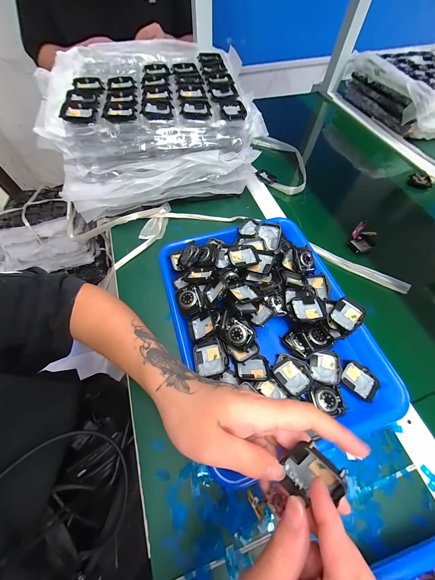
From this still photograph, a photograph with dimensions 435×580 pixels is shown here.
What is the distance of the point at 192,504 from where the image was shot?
0.228m

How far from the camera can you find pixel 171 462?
24.4 cm

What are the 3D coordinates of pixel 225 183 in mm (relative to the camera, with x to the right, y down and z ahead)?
(15, -210, 414)

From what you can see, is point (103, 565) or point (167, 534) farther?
point (103, 565)

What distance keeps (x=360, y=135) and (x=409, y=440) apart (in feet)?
2.860

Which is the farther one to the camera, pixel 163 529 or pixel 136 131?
pixel 136 131

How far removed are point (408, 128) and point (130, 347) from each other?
82.4cm

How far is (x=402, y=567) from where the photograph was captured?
184 millimetres

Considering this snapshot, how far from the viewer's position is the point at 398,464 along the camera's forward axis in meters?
0.242

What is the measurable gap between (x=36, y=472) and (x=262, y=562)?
268 millimetres

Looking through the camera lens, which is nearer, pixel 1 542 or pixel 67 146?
pixel 1 542

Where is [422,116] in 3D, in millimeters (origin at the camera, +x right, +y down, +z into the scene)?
(490, -415, 503)

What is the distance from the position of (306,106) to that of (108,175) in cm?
79.7

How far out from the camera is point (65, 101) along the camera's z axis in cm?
33.9

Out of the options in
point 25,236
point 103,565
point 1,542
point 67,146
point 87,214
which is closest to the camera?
point 1,542

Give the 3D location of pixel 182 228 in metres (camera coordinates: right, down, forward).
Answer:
(-0.070, -0.123, 0.418)

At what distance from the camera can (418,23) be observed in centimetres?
98.3

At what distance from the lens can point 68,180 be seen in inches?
14.16

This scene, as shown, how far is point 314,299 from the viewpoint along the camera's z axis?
294mm

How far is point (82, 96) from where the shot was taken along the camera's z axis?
351mm

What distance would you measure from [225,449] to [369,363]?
0.230 meters

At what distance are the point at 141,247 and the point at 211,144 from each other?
210mm

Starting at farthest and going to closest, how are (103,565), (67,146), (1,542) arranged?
1. (67,146)
2. (103,565)
3. (1,542)
